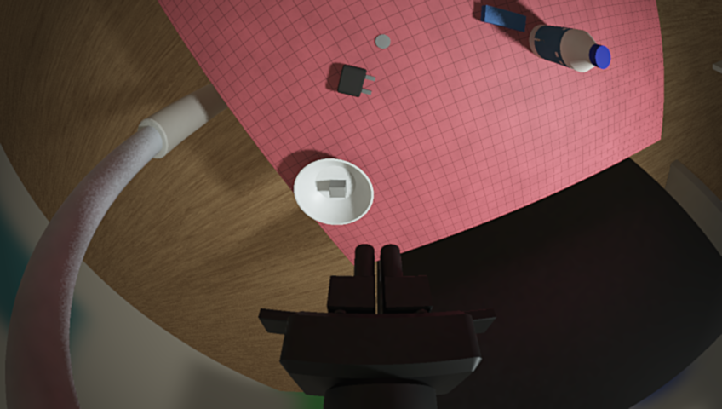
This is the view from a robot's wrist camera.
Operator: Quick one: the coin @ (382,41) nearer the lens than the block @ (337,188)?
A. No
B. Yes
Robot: B. Yes
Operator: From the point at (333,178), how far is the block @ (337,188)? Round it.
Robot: 3 cm
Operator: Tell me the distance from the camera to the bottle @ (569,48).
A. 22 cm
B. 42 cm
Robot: A. 22 cm
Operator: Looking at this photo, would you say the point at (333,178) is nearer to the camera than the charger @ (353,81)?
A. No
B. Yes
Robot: A. No
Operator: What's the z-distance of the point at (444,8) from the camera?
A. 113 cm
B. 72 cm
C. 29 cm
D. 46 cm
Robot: C. 29 cm
